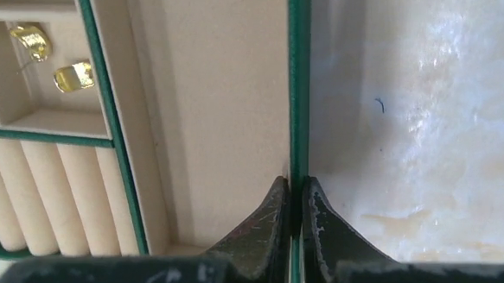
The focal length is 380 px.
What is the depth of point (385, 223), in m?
0.17
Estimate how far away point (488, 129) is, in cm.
13.8
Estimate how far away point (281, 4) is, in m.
0.13
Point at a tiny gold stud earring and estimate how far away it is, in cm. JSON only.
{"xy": [27, 33], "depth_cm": 14.4}
